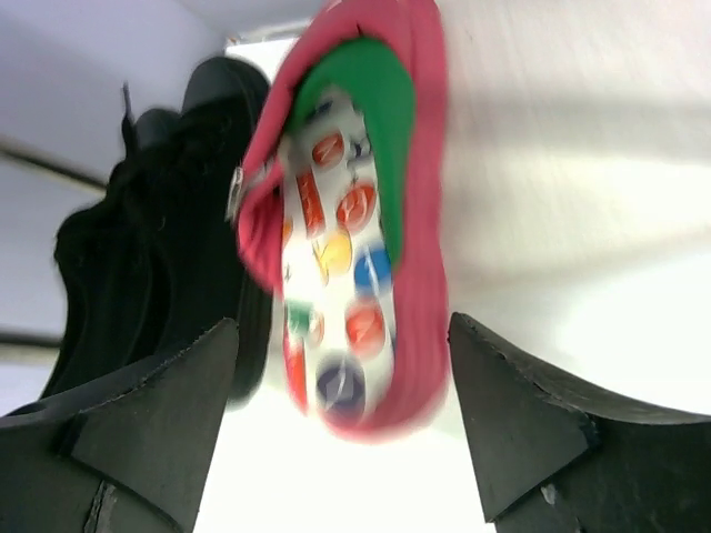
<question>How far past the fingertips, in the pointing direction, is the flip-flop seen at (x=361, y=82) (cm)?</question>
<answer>roughly 8.4 cm</answer>
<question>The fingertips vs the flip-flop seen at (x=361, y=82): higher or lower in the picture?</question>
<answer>lower</answer>
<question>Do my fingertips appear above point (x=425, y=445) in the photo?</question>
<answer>yes</answer>
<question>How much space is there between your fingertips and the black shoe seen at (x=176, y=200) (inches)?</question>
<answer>roughly 6.8 in</answer>
